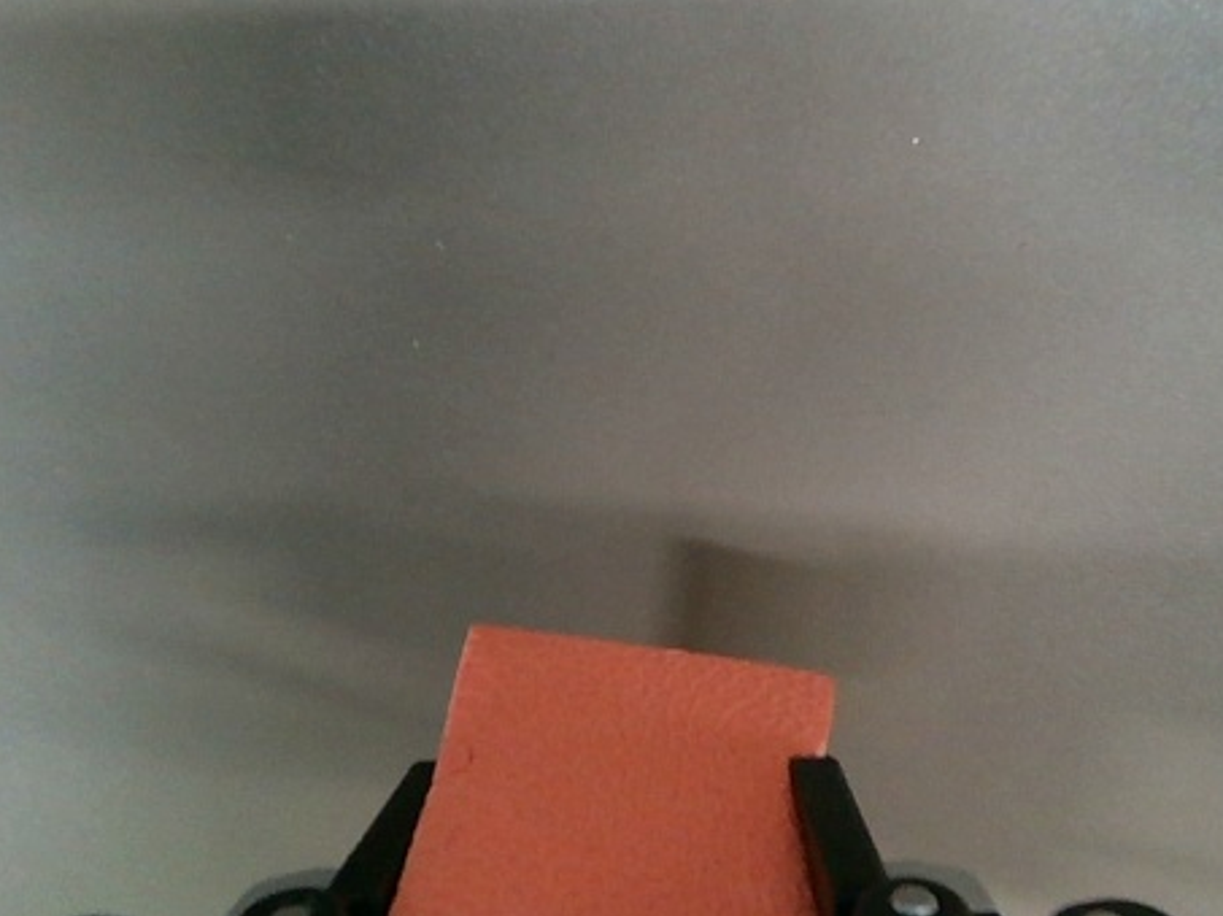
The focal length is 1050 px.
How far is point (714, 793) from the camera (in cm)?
14.4
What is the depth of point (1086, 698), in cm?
19.5
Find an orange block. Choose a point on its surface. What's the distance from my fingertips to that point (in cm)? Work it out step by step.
Where the fingertips would meet: pixel (626, 803), depth ~ 16.4 cm
Orange block: pixel (600, 906), depth ~ 12.9 cm
Ahead = object depth - fingertip depth = 12.9 - 16.4 = -3.5 cm
Right of the fingertips ~ -0.1 cm
Down from the fingertips ~ 0.0 cm
Distance = sqrt(ahead**2 + right**2 + down**2) = sqrt((-3.5)**2 + (-0.1)**2 + 0.0**2) = 3.5 cm
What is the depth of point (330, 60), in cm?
18.7
